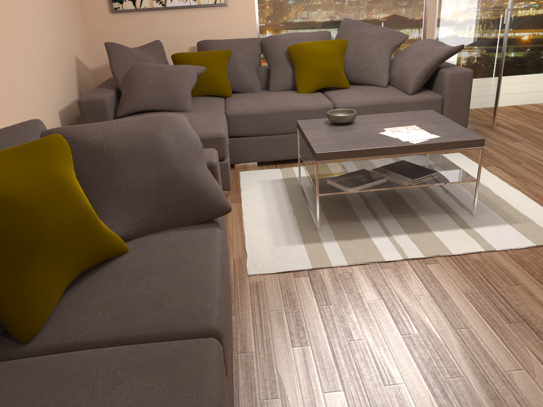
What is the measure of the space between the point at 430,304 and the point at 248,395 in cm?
106

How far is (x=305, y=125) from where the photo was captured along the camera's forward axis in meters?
3.60

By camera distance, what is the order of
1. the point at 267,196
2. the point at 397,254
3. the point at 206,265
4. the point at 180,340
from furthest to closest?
1. the point at 267,196
2. the point at 397,254
3. the point at 206,265
4. the point at 180,340

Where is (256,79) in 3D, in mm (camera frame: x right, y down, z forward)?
(-153, -1301, 4942)

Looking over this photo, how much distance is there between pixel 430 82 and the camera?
4.62m

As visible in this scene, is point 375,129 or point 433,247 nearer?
point 433,247

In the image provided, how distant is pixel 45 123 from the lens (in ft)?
12.7

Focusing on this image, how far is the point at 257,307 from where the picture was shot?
2.47m

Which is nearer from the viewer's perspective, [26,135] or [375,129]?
[26,135]

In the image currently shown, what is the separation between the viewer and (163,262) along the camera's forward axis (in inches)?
71.8

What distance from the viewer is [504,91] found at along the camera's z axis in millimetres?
6768

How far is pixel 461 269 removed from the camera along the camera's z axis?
8.79 feet

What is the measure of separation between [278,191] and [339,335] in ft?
5.91

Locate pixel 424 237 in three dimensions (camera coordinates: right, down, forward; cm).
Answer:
(98, 22, 302)

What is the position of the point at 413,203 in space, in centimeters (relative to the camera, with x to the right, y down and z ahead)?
(105, 0, 349)

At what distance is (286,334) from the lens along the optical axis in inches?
88.8

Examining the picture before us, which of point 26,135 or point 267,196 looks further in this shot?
point 267,196

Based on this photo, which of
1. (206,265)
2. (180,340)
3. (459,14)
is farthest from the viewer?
(459,14)

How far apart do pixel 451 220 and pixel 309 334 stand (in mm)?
1513

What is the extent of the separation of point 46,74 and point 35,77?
9.2 inches

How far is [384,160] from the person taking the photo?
3.63m

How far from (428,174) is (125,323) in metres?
2.41

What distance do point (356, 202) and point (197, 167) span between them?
1724mm
